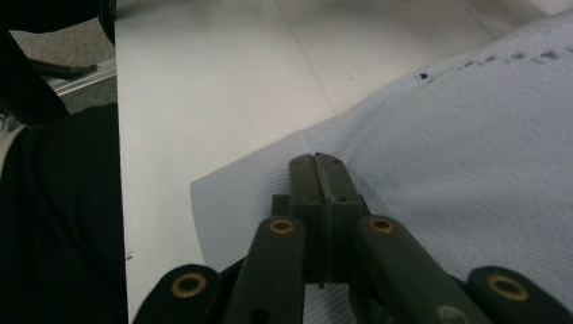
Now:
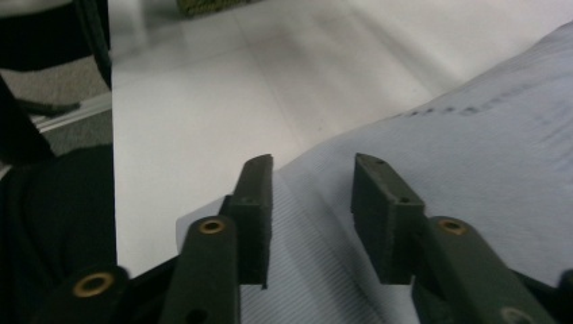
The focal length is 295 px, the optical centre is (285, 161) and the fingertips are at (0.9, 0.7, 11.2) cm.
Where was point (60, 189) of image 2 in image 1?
[72, 148]
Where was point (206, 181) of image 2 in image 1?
[220, 139]
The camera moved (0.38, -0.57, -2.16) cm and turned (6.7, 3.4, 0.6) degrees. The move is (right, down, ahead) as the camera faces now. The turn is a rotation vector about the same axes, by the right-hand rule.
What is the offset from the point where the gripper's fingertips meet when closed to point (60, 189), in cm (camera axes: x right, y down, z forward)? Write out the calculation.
Same point in image 1: (72, 148)
Lens distortion: small
With the camera's turn undone = (72, 148) rotated by (-6.7, -3.4, -0.6) degrees = (44, 185)
Shift in x = 44 - 60 = -16 px
Pixels from centre = 44 - 285 = -241 px
Depth = (focal length * move right - pixels from centre * move ahead) / shift = (295 * 0.38 - (-241) * (-2.16)) / (-16) = (112.1 - 520.56) / (-16) = -408.46 / (-16) = 25.5 cm
Right of the camera ≈ -19.8 cm
Down from the camera ≈ 2.5 cm
From the fingertips = (right, down, depth) - fingertips = (-19.8, 2.5, 25.5) - (0.9, 0.7, 11.2) = (-20.7, 1.8, 14.3) cm
If I closed now, would that point be between the fingertips? no
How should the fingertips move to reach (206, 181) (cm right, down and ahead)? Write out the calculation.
Same point in image 1: (220, 139)
Lens distortion: small
With the camera's turn undone = (220, 139) rotated by (-6.7, -3.4, -0.6) degrees = (201, 174)
Shift in y = 174 - 181 = -7 px, too small to triangulate
Estimated depth ≈ 16.8 cm
Right of the camera = (x - centre x) * depth / focal length = (206 - 285) * 16.8 / 295 = -4.5 cm
Down from the camera = (y - centre y) * depth / focal length = (181 - 161) * 16.8 / 295 = 1.1 cm
From the fingertips = (right, down, depth) - fingertips = (-4.5, 1.1, 16.8) - (0.9, 0.7, 11.2) = (-5.4, 0.4, 5.6) cm
If I closed now, would that point be between the fingertips? no
